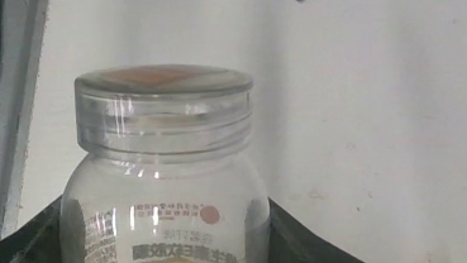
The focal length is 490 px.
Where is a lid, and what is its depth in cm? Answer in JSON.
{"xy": [157, 110], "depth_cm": 9.4}
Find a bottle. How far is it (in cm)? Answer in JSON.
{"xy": [165, 211], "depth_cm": 9.8}
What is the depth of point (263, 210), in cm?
11.6
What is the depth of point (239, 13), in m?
0.371
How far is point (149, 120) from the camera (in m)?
0.094
